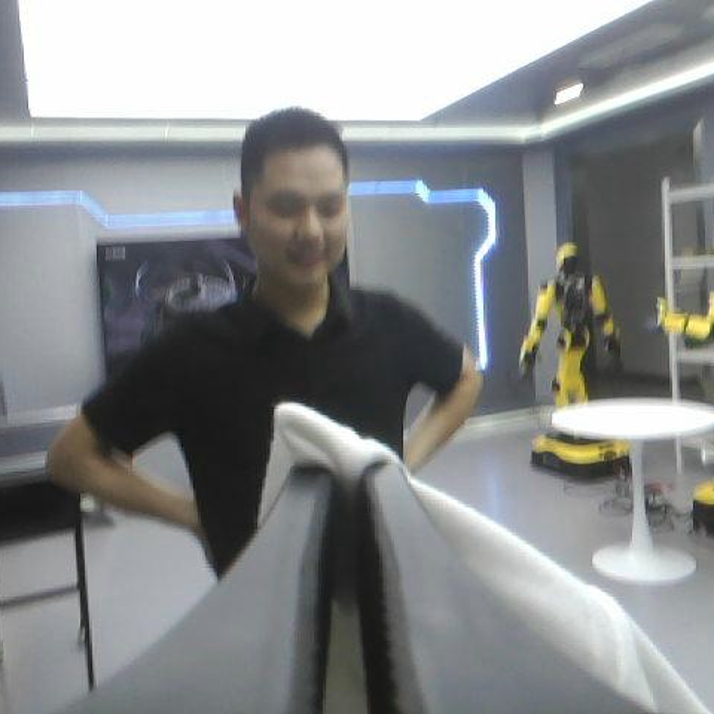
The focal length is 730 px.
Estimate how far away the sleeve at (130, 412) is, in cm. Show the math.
Physical size ≈ 13.8 cm
Edges: (102, 440), (176, 371)
Size in pixels = √((176 − 102)² + (440 − 371)²) = 101 px
Distance from the camera = focal length × physical size ÷ size in pixels = 730 × 13.8 ÷ 101 = 99.7 cm
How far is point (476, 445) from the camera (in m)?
5.38
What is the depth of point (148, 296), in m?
4.59
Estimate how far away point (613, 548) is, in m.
3.50
